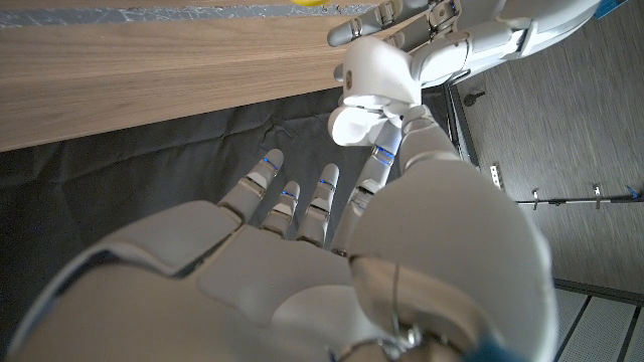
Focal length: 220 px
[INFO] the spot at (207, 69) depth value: 34.1 centimetres
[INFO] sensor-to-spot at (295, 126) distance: 58.5 centimetres
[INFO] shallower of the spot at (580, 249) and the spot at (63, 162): The spot at (63, 162)
